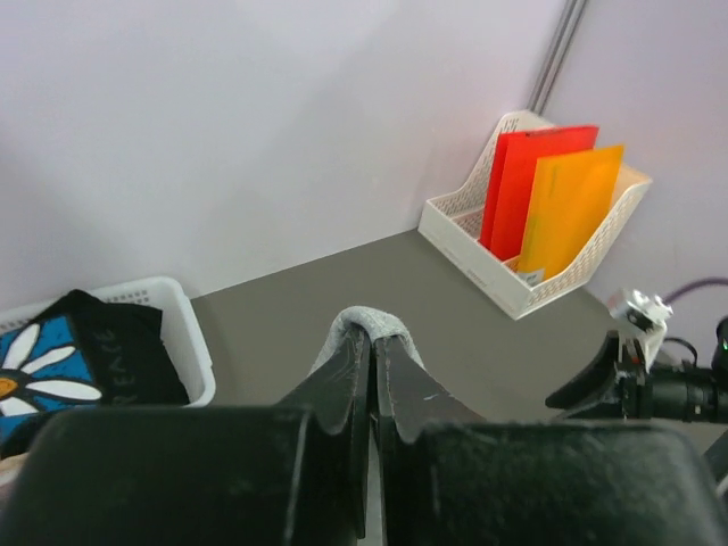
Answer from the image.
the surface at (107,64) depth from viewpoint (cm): 52.4
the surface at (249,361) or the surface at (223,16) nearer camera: surface at (223,16)
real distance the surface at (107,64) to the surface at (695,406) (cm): 74.9
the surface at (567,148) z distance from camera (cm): 87.1
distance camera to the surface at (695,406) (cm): 43.8
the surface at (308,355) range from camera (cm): 77.3
